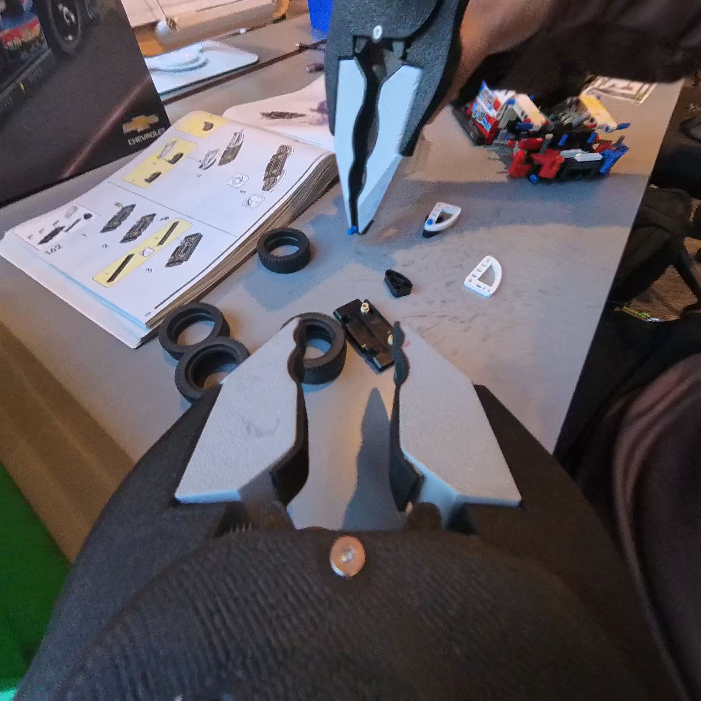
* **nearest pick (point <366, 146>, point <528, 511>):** Point <528, 511>
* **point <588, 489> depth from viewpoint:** 0.24 metres
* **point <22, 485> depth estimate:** 0.16 metres
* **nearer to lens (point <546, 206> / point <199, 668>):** Point <199, 668>
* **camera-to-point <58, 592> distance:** 0.12 metres
